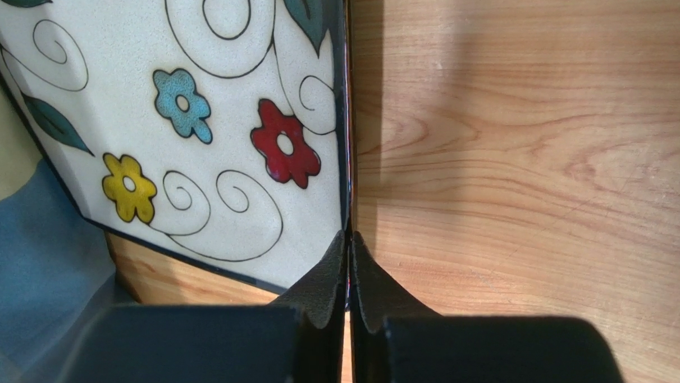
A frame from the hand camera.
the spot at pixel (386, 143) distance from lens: 14.7 centimeters
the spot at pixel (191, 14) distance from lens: 14.3 centimeters
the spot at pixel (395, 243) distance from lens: 17.1 centimeters
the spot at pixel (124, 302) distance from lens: 31.4 centimeters
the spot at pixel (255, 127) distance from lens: 15.9 centimeters
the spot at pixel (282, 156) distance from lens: 16.1 centimeters
